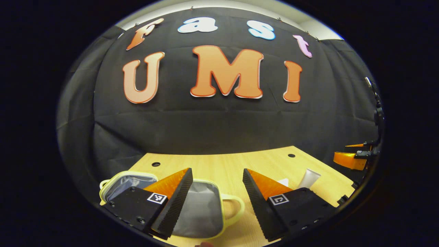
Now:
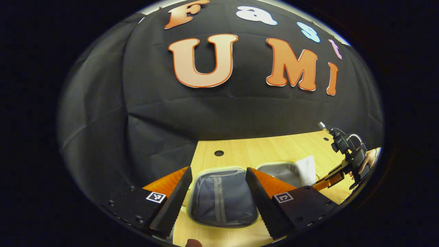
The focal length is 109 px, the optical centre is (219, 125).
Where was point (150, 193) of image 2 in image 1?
on the gripper
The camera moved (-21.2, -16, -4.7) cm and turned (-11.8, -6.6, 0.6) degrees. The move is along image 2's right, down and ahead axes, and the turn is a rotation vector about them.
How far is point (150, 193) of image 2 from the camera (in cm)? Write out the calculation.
Match in image 1: it moves with the camera, so can't triangulate
Estimated depth: about 6.7 cm
